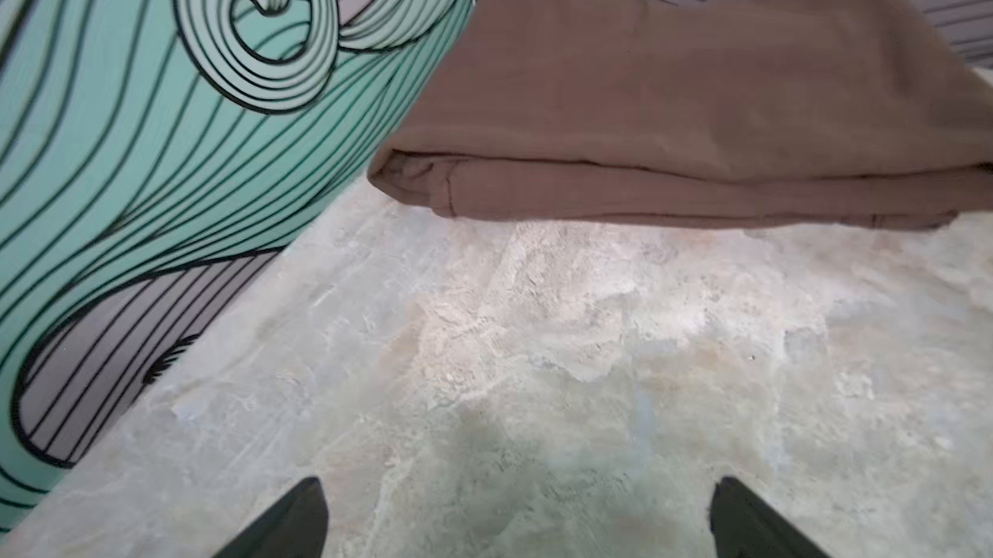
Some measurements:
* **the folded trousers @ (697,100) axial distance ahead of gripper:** 8.2 in.
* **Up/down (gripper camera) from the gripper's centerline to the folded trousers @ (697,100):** Up.
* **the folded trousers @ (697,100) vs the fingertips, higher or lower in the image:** Higher.
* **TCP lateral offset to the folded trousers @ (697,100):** Right by 4.7 in.
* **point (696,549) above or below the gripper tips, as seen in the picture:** Below.
